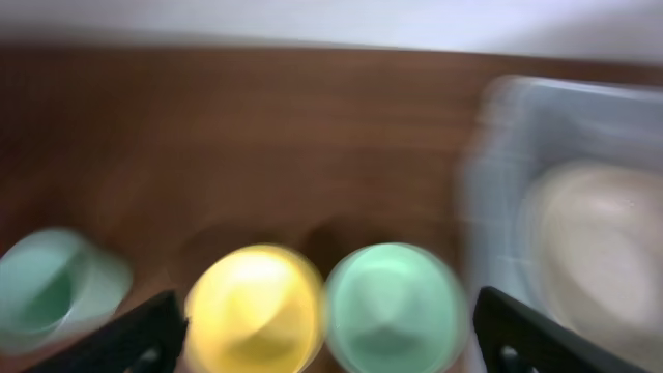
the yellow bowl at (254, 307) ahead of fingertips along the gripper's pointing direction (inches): 7.2
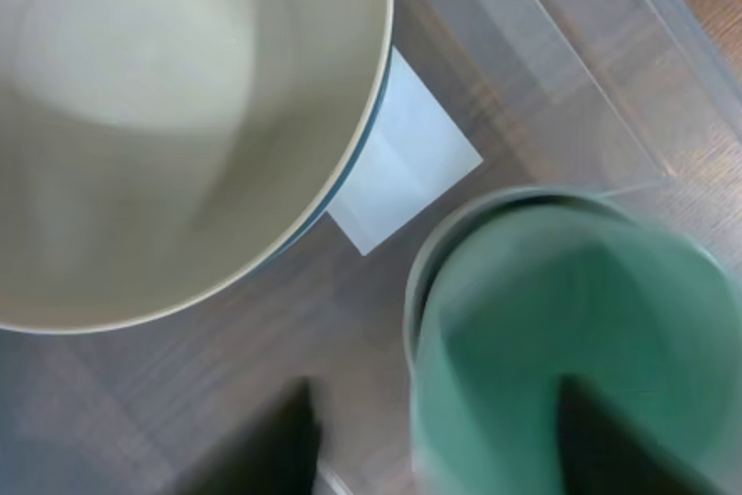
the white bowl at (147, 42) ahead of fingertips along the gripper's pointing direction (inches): 6.2
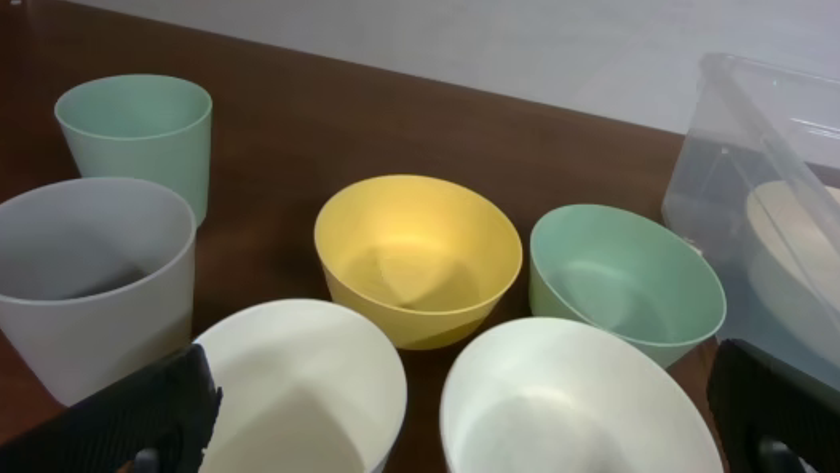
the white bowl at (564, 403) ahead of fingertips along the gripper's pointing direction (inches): 4.8
